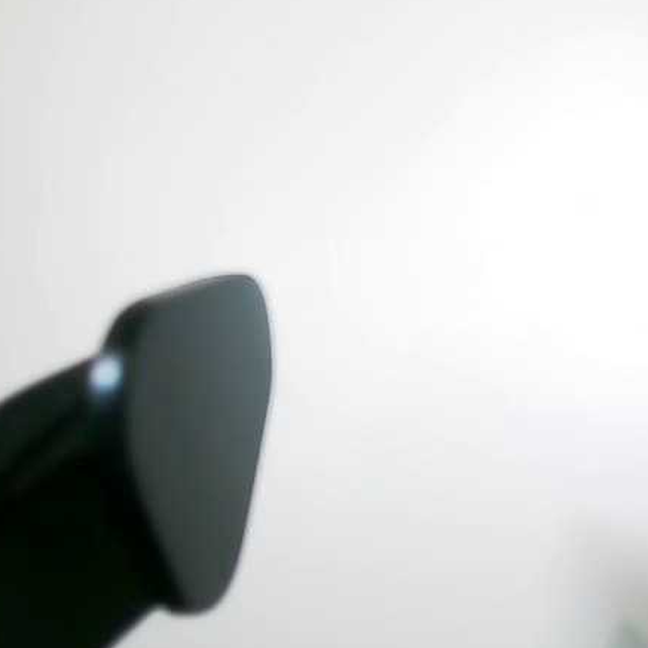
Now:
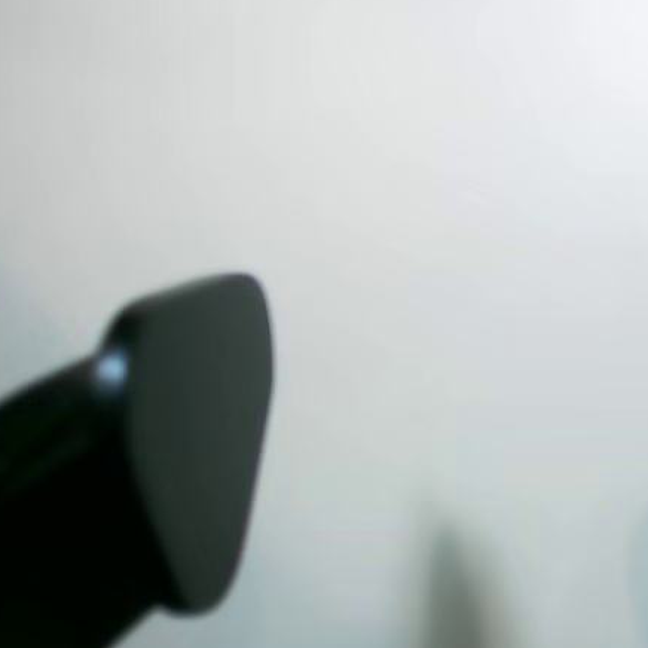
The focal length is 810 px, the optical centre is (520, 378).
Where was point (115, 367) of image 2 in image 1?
on the gripper
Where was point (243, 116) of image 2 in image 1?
out of view
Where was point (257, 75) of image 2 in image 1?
out of view
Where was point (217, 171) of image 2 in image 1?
out of view
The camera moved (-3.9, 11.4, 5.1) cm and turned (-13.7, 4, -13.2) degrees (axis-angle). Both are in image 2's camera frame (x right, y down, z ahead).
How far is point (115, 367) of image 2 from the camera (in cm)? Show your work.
Match in image 1: it moves with the camera, so can't triangulate
Estimated depth ≈ 7.4 cm
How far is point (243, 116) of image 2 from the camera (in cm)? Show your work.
Match in image 1: out of view, so can't triangulate
Estimated depth ≈ 20.9 cm
